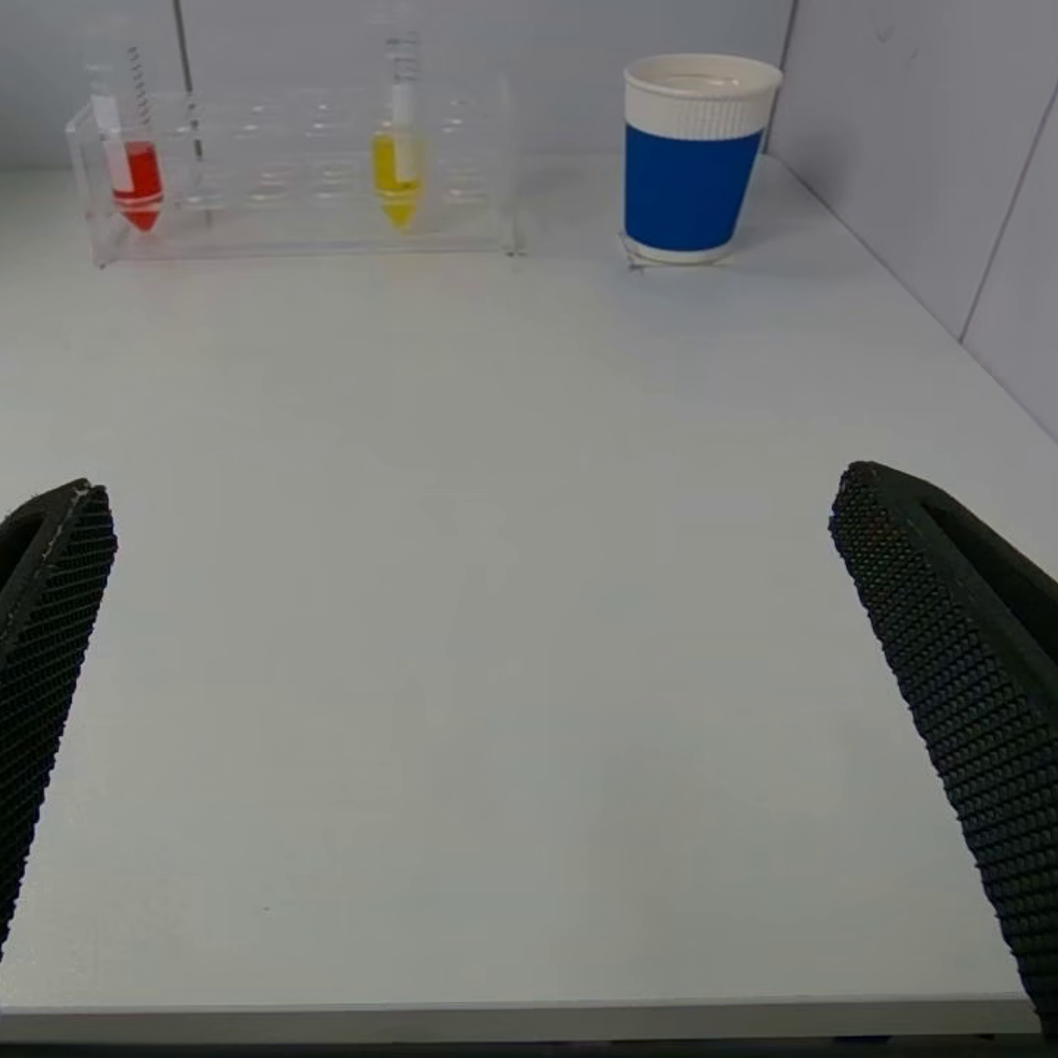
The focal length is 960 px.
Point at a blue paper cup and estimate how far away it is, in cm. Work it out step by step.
Location: (703, 97)
Endpoints: (625, 158), (755, 160)
Size in pixels = sqrt((755 - 625)^2 + (160 - 158)^2) = 130 px
Physical size ≈ 6.4 cm
Distance from the camera = focal length * physical size / size in pixels = 960 * 6.4 / 130 = 47.3 cm
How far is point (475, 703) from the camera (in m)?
0.277
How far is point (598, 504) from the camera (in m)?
0.350
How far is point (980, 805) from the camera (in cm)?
9.1
